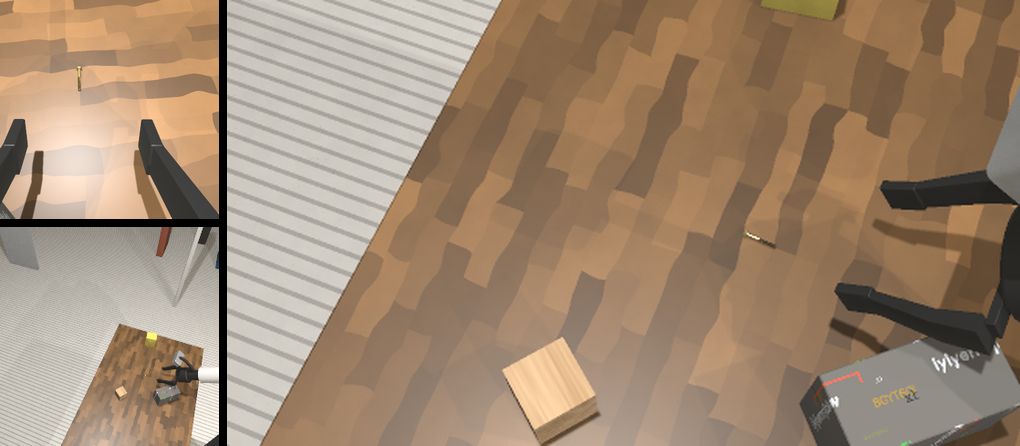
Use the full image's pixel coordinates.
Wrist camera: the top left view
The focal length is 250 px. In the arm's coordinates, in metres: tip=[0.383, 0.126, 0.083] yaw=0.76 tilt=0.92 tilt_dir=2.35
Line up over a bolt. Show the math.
Bolt: at (79, 77)
Going straight down, the gripper lands at: (84, 148)
Offset right in the image ≈ -0.005 m
Offset up in the image ≈ 0.064 m
Image right, in the arm's axes = (cos(yaw), sin(yaw)) = (cos(0.76), sin(0.76)) = (0.725, 0.689)
Image up, in the arm's axes = (-sin(yaw), cos(yaw)) = (-0.689, 0.725)
Move = offset right × image right + offset up × image up = -0.005 × (0.725, 0.689) + 0.064 × (-0.689, 0.725) = (-0.048, 0.043) m
Target = tip + move = (0.383, 0.126) + (-0.048, 0.043) = (0.335, 0.169) m
Distance to move = √((-0.048)² + 0.043²) = 0.064 m
Lined up to begin with (within 0.02 m)? 0.064 ≥ 0.02, so no
